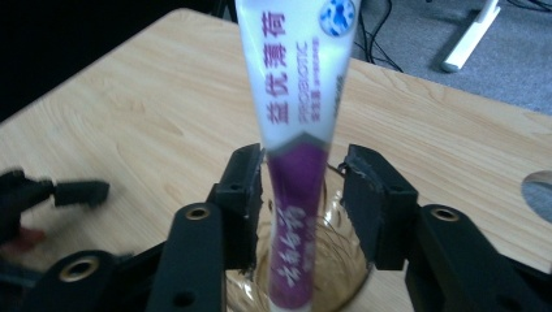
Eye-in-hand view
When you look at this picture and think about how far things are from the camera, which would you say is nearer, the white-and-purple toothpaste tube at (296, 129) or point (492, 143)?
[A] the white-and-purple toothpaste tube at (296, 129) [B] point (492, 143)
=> A
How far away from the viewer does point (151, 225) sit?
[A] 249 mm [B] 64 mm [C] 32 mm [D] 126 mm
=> A
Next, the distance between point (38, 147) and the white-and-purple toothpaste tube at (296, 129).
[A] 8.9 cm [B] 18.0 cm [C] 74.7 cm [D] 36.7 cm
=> D
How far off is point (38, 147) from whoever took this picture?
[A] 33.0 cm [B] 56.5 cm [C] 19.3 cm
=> A
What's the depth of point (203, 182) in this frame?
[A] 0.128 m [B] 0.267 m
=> B
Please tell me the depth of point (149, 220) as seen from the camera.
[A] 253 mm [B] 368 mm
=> A
